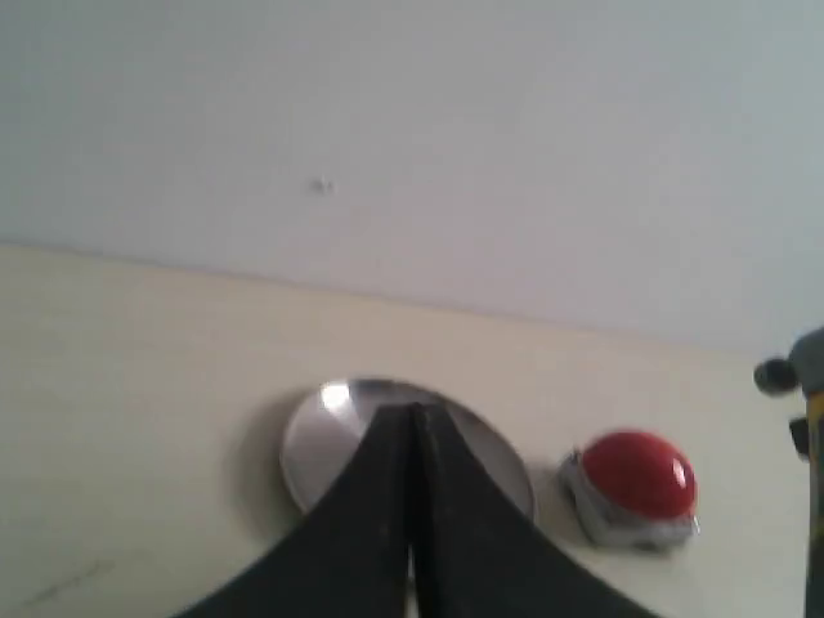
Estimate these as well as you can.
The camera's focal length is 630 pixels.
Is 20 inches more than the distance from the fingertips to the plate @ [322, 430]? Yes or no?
Yes
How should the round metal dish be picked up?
Grip it gently by the rim.
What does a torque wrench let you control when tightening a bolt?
How much turning force is applied.
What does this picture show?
A shiny round metal dish and a red-topped object sit on a pale tabletop in front of a plain wall, with dark gripper parts in the foreground.
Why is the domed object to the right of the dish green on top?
It isn't green; its top is red.
